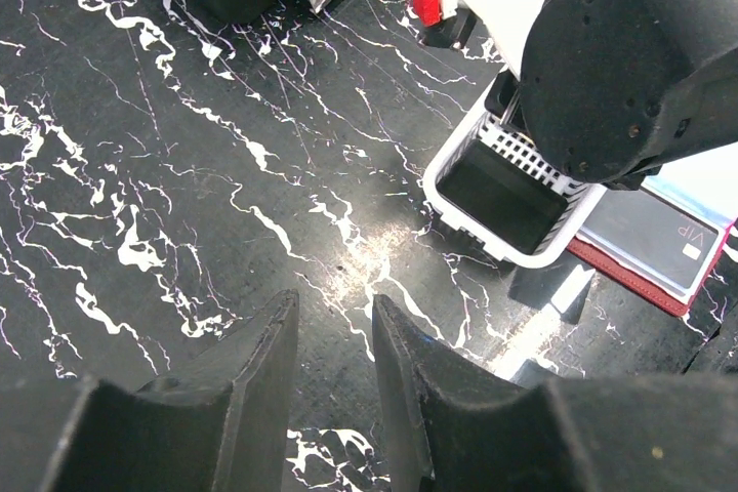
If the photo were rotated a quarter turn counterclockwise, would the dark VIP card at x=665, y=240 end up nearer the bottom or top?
top
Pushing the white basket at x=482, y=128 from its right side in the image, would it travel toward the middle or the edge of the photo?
the middle
